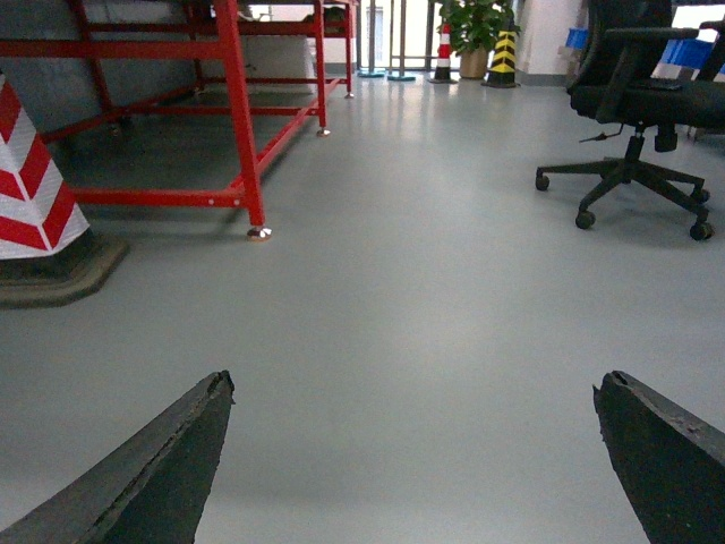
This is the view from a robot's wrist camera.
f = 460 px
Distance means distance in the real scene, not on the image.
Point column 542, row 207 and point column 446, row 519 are 1.35 m apart.
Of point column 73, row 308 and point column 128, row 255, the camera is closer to point column 73, row 308.
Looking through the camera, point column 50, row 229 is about 1.15 m away.
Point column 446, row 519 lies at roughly 0.67 m from the camera.
